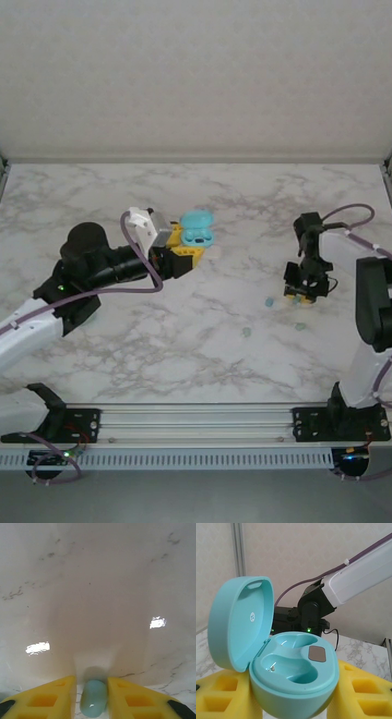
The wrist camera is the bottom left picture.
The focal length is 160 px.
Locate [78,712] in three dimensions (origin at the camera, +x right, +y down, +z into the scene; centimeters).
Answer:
(-1.3, 6.2, 10.8)

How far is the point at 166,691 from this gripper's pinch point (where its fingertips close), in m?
0.04

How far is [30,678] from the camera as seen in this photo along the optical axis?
9.4 centimetres

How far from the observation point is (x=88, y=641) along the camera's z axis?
0.08 meters

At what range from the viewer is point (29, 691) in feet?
0.23

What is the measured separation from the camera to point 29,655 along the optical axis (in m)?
0.09

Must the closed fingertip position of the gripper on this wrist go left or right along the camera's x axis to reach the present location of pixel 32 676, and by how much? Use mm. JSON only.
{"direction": "left", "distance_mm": 35}

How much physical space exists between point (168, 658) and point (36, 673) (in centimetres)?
7.3

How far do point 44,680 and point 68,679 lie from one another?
2.2cm

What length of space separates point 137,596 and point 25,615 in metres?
0.05

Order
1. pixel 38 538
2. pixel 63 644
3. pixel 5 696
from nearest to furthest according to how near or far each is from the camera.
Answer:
pixel 38 538, pixel 63 644, pixel 5 696

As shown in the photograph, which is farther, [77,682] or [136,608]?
[77,682]

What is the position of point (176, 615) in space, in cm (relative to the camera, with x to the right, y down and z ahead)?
(3.4, -0.2, 7.2)

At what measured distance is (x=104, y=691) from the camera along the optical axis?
8.7 cm

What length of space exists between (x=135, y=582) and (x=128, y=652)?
0.116 ft

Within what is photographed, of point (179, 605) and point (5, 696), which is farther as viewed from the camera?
point (5, 696)

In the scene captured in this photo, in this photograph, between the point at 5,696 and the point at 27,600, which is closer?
the point at 27,600

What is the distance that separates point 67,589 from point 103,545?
0.02m

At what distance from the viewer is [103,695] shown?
87mm

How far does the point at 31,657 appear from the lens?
0.284ft

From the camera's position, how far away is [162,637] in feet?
0.25

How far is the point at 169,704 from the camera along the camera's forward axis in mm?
62

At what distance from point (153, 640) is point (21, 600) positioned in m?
0.06

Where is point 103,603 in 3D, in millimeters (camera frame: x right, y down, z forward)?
(2, -8, 70)

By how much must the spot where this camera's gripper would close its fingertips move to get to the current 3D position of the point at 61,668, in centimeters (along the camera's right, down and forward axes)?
(-1.7, -0.9, -0.3)

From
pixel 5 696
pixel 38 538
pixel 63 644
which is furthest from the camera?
pixel 5 696
